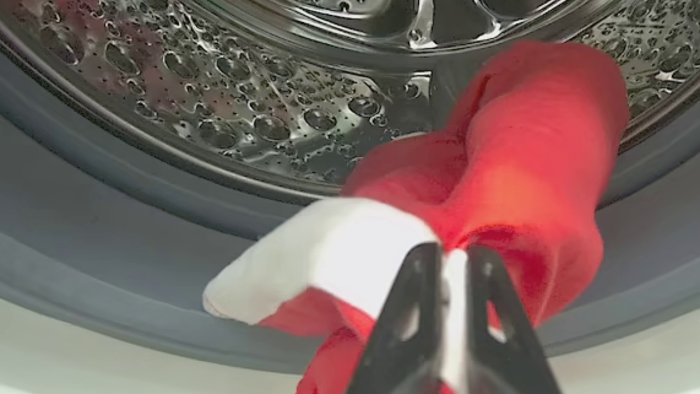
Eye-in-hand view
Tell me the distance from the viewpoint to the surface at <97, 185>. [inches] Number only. 9.2
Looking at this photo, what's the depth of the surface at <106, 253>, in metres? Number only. 0.224
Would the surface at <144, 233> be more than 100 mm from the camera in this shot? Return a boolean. true
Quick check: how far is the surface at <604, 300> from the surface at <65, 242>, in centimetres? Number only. 18.4
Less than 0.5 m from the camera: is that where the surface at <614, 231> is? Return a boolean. true
